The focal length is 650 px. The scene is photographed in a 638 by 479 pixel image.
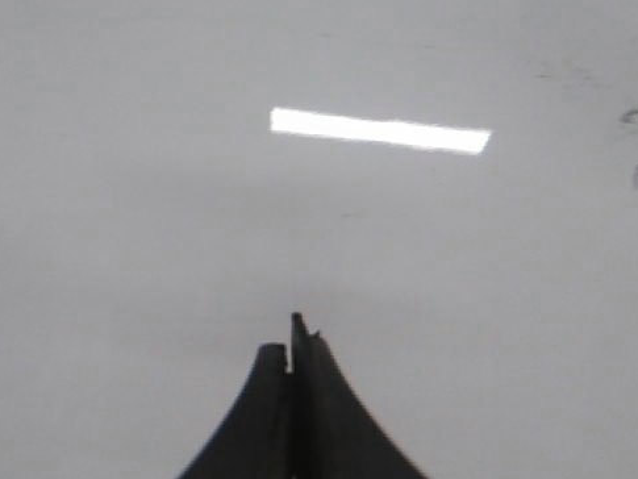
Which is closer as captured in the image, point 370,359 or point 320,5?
point 320,5

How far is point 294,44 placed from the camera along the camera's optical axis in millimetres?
355

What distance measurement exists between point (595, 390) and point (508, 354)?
5.2 centimetres

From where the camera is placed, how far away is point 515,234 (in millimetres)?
368

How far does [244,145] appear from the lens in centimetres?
36.3

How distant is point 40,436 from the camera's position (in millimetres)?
390

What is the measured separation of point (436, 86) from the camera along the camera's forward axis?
14.06 inches

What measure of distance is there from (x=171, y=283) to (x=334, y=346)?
0.102 metres

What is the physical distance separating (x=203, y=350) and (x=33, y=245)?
0.117 metres

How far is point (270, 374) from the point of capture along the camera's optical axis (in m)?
0.100

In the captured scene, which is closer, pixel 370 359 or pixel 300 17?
pixel 300 17

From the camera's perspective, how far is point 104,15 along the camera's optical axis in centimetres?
35.4

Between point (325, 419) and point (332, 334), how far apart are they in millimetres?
295

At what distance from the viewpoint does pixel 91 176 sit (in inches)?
14.46

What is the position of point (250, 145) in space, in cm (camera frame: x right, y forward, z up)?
(-3.9, 36.3, 5.3)

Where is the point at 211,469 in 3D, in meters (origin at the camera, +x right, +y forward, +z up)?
(-0.012, 0.076, -0.026)

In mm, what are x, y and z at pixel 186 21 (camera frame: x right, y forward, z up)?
(-74, 354, 121)

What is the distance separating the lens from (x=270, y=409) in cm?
8.9

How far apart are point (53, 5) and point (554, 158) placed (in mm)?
290

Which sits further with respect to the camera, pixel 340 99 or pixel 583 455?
pixel 583 455

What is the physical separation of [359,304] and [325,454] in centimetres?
29.7
